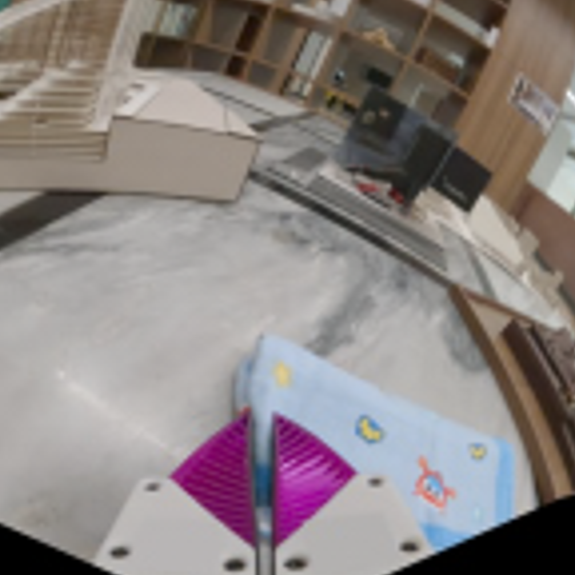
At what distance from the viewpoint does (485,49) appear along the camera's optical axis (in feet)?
6.160

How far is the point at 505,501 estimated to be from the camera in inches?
7.81

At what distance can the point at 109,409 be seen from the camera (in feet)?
0.554

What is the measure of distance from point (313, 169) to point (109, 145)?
454 millimetres

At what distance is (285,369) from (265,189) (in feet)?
1.118

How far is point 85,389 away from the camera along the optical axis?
0.170m

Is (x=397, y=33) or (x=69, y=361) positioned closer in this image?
(x=69, y=361)

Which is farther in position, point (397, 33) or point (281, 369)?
point (397, 33)

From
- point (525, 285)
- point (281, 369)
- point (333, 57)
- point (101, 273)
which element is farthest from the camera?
point (333, 57)

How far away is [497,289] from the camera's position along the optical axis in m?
0.652

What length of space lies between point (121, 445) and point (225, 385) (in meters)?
0.080

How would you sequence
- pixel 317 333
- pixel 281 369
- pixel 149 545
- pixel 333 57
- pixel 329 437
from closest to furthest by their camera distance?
1. pixel 149 545
2. pixel 329 437
3. pixel 281 369
4. pixel 317 333
5. pixel 333 57

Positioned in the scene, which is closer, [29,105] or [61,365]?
[61,365]

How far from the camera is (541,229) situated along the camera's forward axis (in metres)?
5.349

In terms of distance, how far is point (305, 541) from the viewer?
0.071m

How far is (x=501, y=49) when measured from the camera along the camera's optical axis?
1.714 meters

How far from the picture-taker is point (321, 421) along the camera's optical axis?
7.94 inches

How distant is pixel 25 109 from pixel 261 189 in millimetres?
335

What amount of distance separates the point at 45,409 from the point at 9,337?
57 millimetres

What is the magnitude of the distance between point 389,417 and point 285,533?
6.71 inches

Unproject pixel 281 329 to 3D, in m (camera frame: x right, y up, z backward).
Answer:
(-0.004, -0.034, -0.283)

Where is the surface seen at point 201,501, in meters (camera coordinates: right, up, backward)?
(-0.023, -0.063, -0.086)

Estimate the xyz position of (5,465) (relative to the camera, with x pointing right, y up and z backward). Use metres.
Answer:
(-0.136, -0.091, -0.111)
